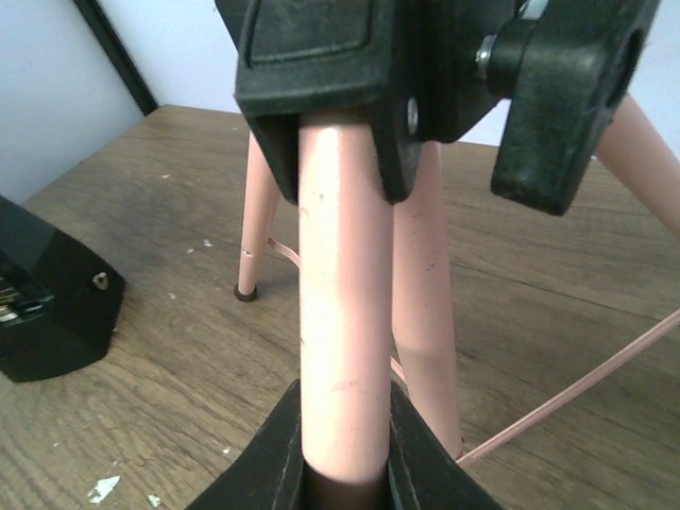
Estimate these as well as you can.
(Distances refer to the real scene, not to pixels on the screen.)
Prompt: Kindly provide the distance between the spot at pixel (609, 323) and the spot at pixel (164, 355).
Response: 34 centimetres

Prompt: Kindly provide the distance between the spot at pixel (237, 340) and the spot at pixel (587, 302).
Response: 27 centimetres

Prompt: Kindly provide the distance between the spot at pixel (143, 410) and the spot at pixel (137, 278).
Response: 16 centimetres

